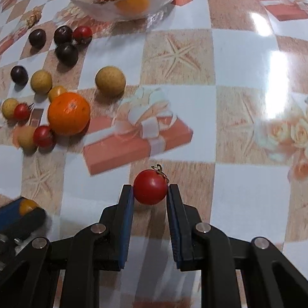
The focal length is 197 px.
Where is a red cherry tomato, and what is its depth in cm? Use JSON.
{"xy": [150, 187], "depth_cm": 11.1}
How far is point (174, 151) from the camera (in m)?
0.150
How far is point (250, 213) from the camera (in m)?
0.127
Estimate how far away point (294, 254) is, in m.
0.109
